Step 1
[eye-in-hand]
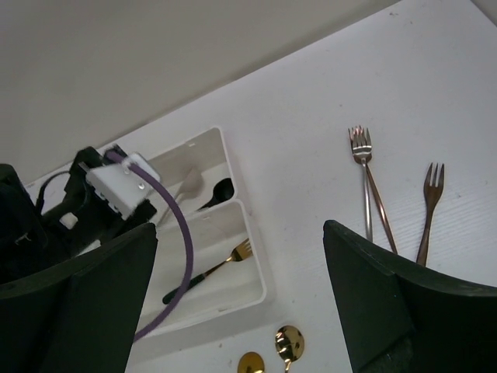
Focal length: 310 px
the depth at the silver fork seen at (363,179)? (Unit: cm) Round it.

46

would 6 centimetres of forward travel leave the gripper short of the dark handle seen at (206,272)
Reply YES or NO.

YES

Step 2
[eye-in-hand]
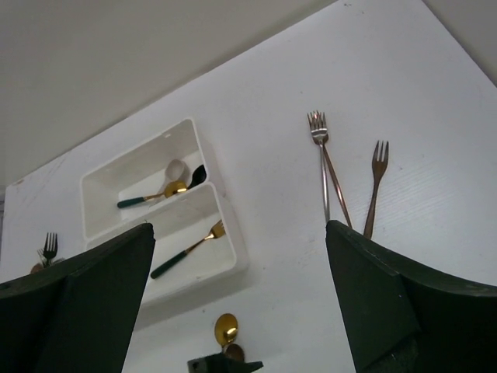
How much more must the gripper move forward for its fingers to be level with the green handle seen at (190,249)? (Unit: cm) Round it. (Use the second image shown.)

19

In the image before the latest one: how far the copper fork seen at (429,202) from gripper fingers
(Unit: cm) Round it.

37

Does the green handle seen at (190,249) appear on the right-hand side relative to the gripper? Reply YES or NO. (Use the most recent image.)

NO

